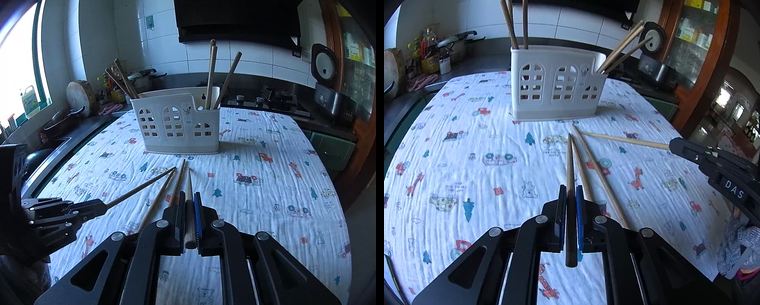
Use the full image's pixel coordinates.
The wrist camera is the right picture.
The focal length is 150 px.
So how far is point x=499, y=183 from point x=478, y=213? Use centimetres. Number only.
5.3
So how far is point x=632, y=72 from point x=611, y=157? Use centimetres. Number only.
109.8
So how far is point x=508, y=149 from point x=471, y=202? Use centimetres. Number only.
10.8
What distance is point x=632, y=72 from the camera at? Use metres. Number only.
1.029
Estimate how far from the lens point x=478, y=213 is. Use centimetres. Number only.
15.2
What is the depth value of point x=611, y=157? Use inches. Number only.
10.4
